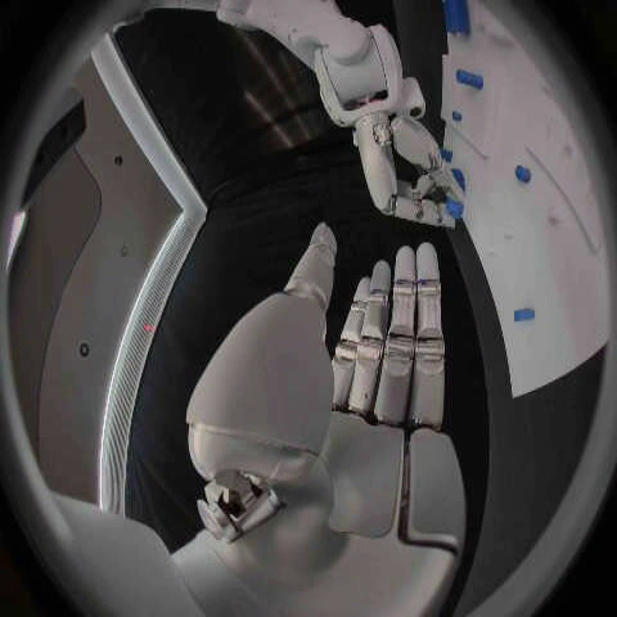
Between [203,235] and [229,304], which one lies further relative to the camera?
[203,235]

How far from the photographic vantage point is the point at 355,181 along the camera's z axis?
1.00 meters

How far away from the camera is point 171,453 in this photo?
2.053 feet

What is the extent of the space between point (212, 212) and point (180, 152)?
0.56 m

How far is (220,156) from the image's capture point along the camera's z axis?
1062mm

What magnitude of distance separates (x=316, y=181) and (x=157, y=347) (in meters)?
1.45

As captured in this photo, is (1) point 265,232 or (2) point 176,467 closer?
(2) point 176,467

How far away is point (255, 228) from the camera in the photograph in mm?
1085

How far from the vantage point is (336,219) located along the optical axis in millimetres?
911

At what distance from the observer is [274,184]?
4.143 feet

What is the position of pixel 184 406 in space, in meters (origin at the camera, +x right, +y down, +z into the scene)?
(-0.660, 0.403, 0.711)

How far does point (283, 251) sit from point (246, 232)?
1.261 feet

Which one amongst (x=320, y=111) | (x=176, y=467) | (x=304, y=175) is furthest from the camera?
(x=304, y=175)

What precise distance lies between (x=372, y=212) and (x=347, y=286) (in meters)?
0.40

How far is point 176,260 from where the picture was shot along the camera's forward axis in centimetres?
116.4

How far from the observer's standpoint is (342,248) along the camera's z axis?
0.82 metres

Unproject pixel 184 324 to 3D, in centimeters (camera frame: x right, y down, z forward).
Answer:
(-80.4, 7.8, 93.1)

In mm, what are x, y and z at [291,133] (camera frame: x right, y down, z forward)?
(-149, -975, 981)

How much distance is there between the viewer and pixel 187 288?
3.504 ft

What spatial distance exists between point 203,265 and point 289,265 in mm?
717

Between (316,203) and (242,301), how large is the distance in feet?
2.09

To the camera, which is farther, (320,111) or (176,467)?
(320,111)

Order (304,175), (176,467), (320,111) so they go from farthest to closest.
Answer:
(304,175)
(320,111)
(176,467)
